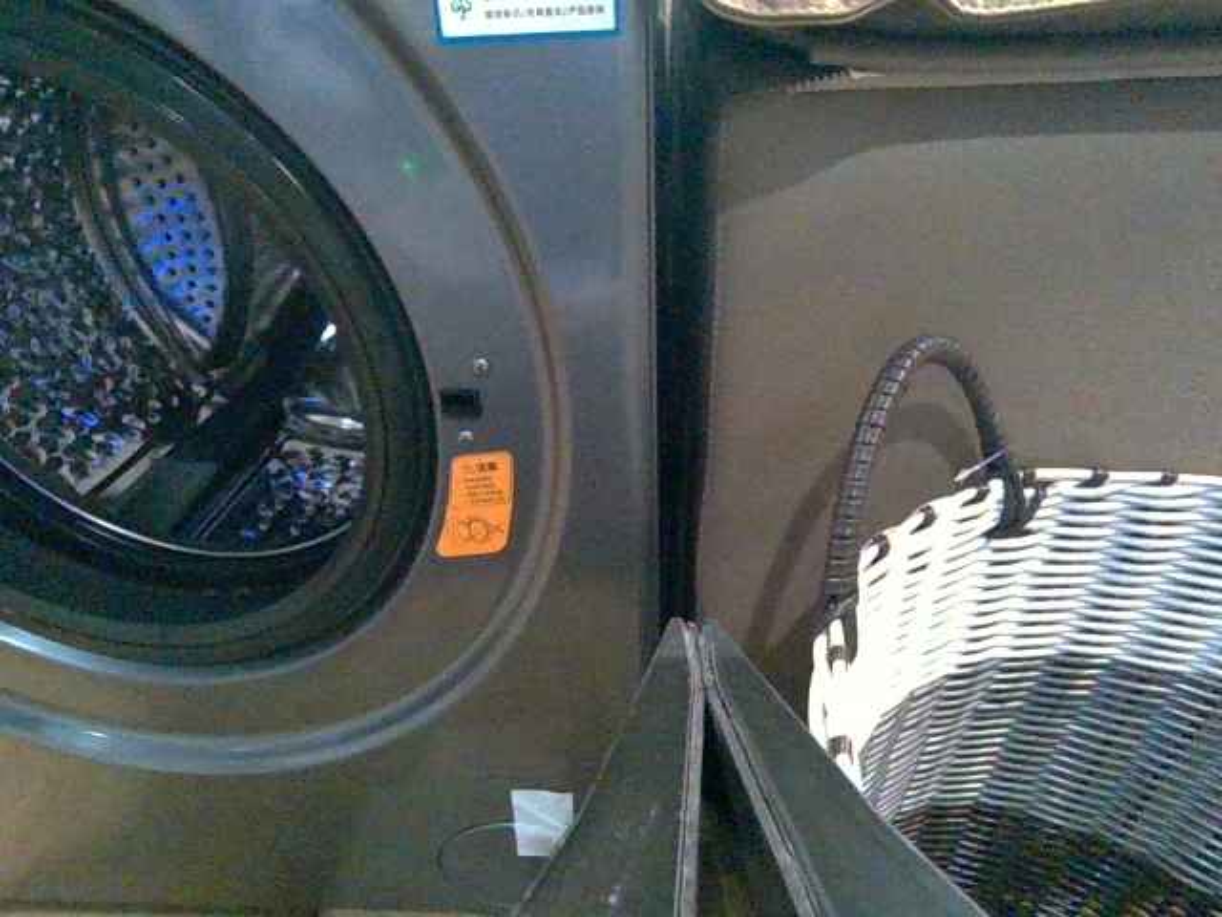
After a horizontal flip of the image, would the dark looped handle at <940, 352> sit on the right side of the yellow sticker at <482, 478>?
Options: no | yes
no

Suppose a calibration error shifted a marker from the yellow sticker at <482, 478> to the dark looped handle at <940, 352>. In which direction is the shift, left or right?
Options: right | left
right

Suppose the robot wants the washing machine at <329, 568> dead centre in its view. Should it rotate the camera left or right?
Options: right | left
left

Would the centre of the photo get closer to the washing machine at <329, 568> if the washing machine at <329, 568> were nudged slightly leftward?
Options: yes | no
no

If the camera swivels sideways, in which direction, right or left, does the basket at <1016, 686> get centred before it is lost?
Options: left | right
right

